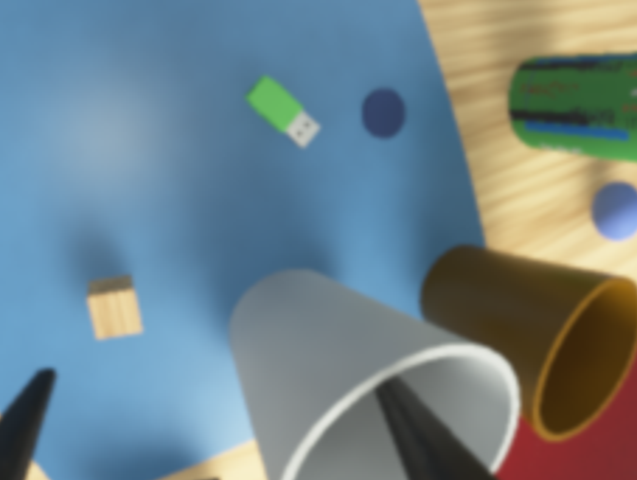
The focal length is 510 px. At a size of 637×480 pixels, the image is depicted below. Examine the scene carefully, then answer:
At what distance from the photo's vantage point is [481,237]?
0.284 m

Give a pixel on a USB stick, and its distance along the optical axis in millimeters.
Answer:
(282, 110), 210 millimeters

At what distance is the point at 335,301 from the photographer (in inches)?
7.38

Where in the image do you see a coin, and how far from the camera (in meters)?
(383,113), 0.236 meters

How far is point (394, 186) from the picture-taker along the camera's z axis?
25.1cm

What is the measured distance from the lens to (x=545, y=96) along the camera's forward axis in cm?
23.8

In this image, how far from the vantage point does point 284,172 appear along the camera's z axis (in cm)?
22.6

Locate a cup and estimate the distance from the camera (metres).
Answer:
[324,369], 0.147 metres

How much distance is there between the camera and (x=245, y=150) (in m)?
0.216

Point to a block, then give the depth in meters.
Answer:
[113, 307], 0.192 meters

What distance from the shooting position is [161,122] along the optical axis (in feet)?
0.651

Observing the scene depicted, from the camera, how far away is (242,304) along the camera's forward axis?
0.227m
